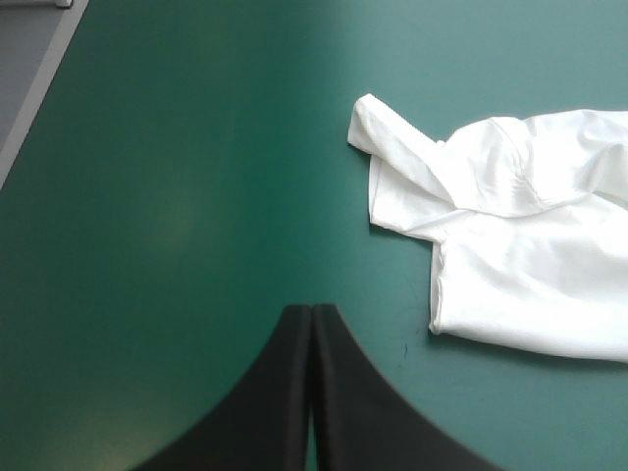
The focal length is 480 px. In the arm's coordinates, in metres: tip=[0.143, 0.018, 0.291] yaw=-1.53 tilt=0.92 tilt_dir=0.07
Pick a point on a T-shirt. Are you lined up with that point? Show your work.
T-shirt: pixel (509, 245)
Where the gripper would land, going straight down: (331, 445)
Error right in the picture: about 0.144 m
Error up in the picture: about 0.133 m
Picture right, in the arm's axes = (cos(yaw), sin(yaw)) = (cos(-1.53), sin(-1.53)) = (0.041, -0.999)
Picture up, in the arm's axes = (-sin(yaw), cos(yaw)) = (0.999, 0.041)
Move = error right * picture right + error up * picture up = 0.144 * (0.041, -0.999) + 0.133 * (0.999, 0.041) = (0.139, -0.138) m
Goal = tip + move = (0.143, 0.018) + (0.139, -0.138) = (0.282, -0.120) m
Distance to move = sqrt(0.139^2 + (-0.138)^2) = 0.196 m
Lined up (within 0.02 m)? 0.196 >= 0.02, so no
